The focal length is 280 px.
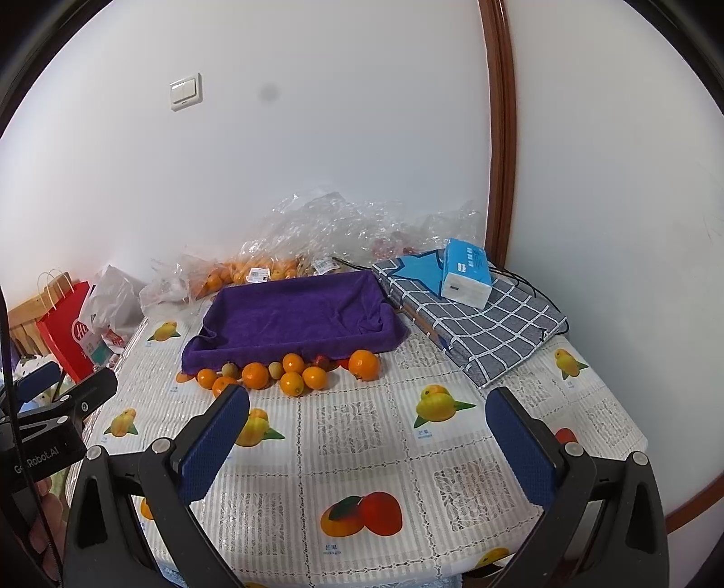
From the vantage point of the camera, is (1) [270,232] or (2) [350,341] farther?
(1) [270,232]

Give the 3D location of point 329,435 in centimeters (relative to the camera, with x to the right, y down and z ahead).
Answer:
(-4.5, 15.4, 30.7)

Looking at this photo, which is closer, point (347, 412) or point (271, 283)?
point (347, 412)

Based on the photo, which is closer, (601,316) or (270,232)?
(601,316)

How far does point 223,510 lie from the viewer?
0.709ft

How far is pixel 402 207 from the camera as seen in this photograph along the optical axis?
68.7 cm

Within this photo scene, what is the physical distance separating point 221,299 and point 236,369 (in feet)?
0.675

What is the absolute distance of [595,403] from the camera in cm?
29.5

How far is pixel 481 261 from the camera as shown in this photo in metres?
0.511

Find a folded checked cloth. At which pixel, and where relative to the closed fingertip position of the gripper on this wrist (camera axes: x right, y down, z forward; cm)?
(488, 326), offset (20.4, -0.4, 31.2)

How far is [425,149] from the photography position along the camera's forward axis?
0.614m

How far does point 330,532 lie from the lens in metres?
0.209

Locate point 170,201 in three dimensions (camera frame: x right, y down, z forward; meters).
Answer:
(-0.524, -0.282, 0.566)

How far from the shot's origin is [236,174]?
22.64 inches

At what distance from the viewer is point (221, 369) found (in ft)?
1.291

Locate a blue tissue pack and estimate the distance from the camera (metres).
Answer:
[468, 272], 0.468 metres

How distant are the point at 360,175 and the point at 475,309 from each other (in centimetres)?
41.9

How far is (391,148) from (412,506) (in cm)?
70.5

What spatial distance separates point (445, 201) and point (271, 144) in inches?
18.61
